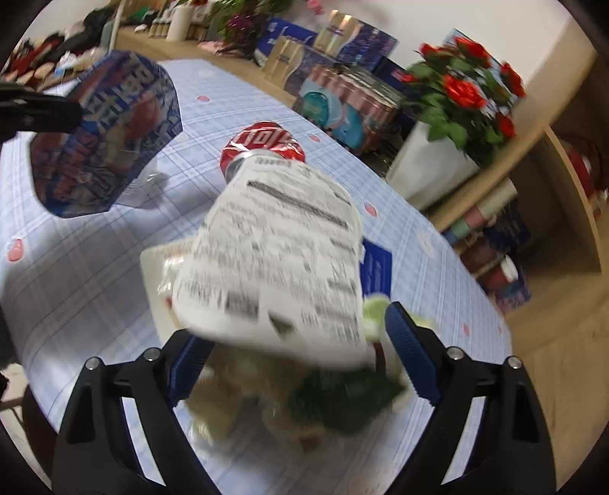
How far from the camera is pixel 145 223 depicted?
17.3cm

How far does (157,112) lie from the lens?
11.5 centimetres

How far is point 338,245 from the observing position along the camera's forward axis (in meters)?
0.17

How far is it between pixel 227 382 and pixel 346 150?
45.5 cm

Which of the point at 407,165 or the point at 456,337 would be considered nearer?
the point at 456,337

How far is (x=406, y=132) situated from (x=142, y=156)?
0.67 metres

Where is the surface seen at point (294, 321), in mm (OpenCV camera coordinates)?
(-5, 37, 110)

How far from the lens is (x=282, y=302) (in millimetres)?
114

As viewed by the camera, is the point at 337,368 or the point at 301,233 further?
the point at 301,233

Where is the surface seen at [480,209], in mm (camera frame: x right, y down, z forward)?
(382, -77, 401)

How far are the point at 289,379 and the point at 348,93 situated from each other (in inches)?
19.41

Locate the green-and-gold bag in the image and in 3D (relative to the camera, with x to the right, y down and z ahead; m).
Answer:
(338, 392), at (0.019, 0.082, 0.109)

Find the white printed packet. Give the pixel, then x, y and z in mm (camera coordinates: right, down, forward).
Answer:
[278,259], at (-15, 8, 130)

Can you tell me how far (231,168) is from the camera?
21.6 centimetres

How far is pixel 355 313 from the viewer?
13.9 cm

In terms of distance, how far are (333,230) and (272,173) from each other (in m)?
0.07

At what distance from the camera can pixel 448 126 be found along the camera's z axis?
296mm

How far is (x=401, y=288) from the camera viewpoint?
0.29m

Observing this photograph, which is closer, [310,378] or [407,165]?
[310,378]
